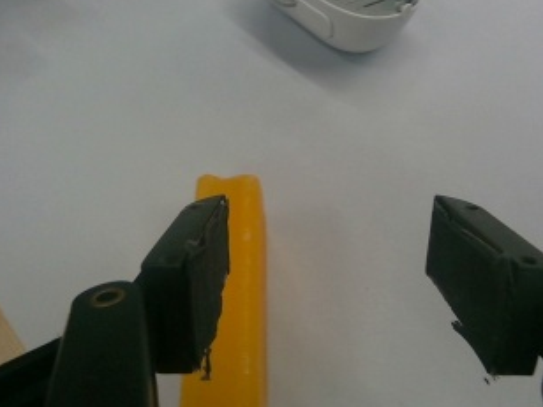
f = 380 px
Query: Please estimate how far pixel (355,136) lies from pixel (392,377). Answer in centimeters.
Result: 15.0 cm
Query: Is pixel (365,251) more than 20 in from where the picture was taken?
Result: no
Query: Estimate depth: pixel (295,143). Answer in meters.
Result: 0.259 m
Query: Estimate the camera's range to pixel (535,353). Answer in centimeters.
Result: 6.8 cm
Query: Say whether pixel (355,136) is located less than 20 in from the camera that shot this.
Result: yes
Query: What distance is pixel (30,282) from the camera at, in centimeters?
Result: 23.1 cm
